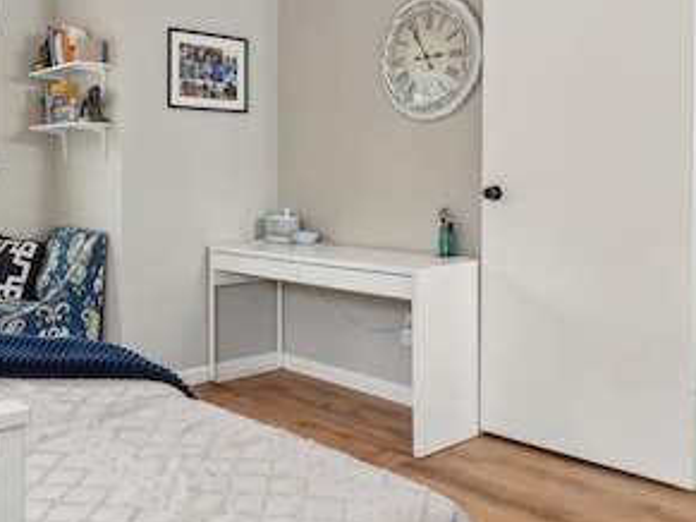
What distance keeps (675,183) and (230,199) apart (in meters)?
2.31

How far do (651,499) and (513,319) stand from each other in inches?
31.9

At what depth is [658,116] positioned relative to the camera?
285cm

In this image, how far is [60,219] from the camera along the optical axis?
13.7 ft

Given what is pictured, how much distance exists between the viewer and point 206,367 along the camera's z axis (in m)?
4.16

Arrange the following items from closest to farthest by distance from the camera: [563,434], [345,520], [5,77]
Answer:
[345,520]
[563,434]
[5,77]

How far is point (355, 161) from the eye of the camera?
13.3 ft

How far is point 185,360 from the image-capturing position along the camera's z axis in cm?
409

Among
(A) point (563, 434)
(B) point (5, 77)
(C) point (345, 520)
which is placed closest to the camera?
(C) point (345, 520)

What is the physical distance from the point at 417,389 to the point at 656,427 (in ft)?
2.83

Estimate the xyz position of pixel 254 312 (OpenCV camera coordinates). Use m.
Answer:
(-0.55, 0.29, 4.40)

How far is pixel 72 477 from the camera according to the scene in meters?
1.55

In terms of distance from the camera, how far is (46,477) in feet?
5.07

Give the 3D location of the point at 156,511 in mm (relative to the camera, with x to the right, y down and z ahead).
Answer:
(-362, 459, 1438)

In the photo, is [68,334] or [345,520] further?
[68,334]

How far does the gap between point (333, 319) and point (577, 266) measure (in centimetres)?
150

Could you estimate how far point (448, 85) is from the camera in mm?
3576

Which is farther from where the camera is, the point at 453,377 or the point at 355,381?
the point at 355,381

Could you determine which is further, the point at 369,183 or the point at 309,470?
the point at 369,183

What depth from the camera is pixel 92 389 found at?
2104 mm

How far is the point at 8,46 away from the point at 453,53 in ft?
7.99

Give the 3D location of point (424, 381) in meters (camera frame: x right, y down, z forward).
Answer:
(0.29, 0.47, 3.20)

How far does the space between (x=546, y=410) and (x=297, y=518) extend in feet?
6.72
